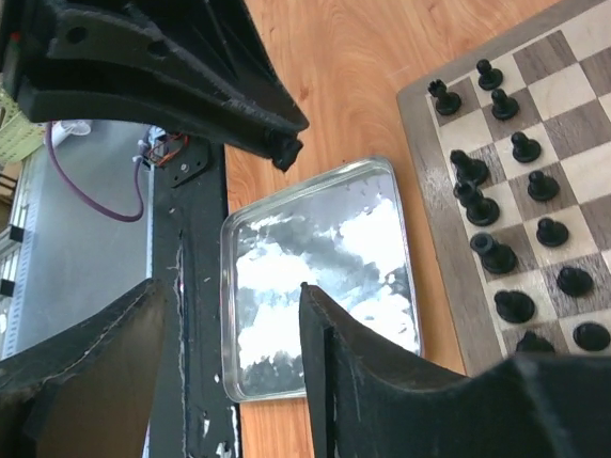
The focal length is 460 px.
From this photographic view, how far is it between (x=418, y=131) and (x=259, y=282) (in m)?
0.19

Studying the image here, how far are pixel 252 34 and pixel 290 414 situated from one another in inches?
11.27

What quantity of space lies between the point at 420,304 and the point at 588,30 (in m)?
0.21

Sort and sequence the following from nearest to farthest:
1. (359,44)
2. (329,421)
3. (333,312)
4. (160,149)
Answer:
(329,421) < (333,312) < (359,44) < (160,149)

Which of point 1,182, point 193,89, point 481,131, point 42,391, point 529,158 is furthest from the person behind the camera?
point 1,182

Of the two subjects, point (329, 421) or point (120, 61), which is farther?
point (120, 61)

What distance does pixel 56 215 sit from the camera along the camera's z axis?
0.76 meters

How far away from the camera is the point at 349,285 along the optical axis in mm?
374

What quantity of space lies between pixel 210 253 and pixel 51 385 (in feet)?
1.41

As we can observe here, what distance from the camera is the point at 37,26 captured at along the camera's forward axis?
0.15 metres

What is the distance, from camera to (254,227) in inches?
18.03

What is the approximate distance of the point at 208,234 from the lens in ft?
1.65

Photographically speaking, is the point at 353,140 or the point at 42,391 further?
the point at 353,140

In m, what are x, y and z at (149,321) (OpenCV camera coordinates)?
(-0.042, 0.025, 0.120)

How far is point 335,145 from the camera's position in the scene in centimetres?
44.1

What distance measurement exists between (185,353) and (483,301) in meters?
0.29

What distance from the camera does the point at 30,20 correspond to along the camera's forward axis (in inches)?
6.04

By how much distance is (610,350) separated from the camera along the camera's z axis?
0.25 m

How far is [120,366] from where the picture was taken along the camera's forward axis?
9.2cm

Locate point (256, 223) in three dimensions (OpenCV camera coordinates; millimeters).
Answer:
(-50, -5, 459)

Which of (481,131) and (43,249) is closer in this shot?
(481,131)

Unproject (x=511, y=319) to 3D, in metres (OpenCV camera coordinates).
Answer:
(0.116, 0.052, 0.276)

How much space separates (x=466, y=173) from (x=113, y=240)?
47.6cm
